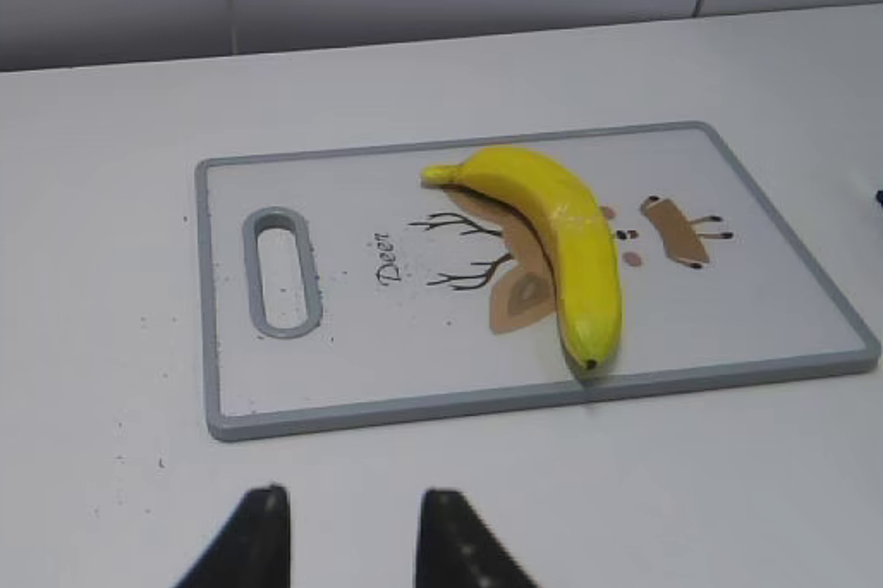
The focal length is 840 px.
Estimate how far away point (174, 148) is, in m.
0.583
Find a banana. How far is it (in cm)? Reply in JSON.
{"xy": [523, 177], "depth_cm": 51.2}
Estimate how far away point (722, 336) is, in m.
0.468
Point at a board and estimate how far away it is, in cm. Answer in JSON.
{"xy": [370, 298], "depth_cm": 48.1}
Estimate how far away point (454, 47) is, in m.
0.683
